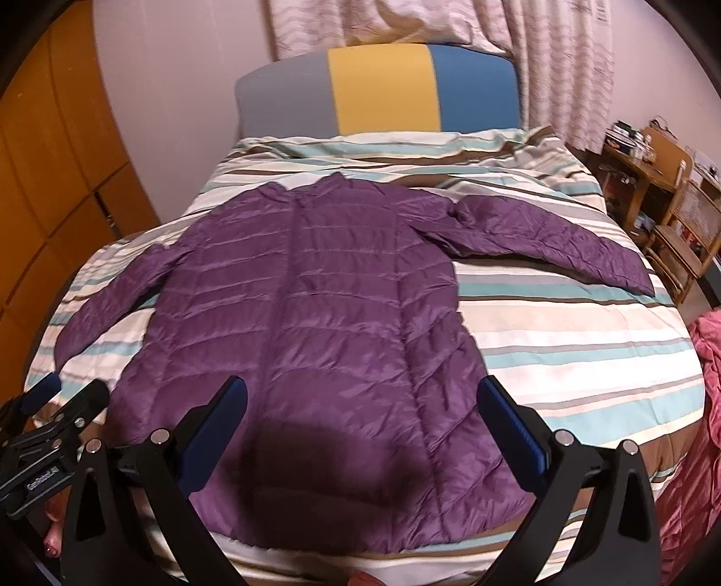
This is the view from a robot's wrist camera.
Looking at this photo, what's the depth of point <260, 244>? 0.419 meters
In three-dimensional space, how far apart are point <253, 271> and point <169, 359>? 0.173 meters
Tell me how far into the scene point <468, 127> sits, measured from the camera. 0.869 meters
